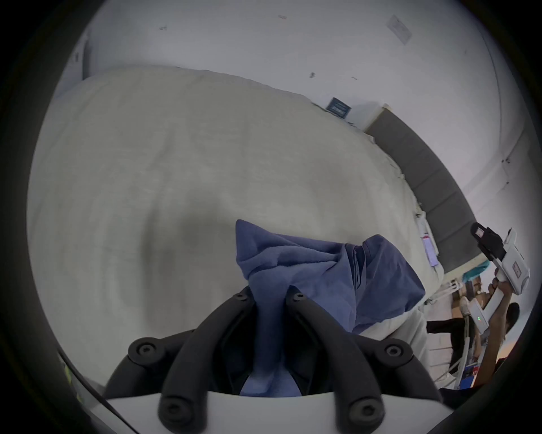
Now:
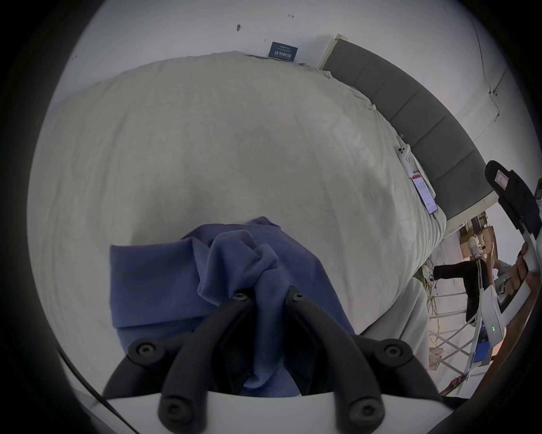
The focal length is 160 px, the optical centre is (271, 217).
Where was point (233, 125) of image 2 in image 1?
[332, 175]
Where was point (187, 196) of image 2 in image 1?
[318, 216]
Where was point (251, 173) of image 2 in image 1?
[347, 213]
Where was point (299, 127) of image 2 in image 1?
[363, 187]
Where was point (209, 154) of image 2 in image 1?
[324, 191]
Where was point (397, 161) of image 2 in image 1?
[414, 223]
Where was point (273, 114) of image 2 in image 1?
[349, 173]
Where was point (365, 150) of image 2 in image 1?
[396, 212]
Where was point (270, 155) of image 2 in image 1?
[353, 204]
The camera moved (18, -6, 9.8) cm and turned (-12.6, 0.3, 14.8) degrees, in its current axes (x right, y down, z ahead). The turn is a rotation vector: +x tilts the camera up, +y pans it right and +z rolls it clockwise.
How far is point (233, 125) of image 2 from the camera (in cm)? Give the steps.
In image 1: (332, 175)
Lens distortion: too large to triangulate
Estimated depth: about 25.4 cm
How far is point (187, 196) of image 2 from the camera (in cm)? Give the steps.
In image 1: (318, 216)
Lens distortion: too large to triangulate
Estimated depth: about 18.4 cm
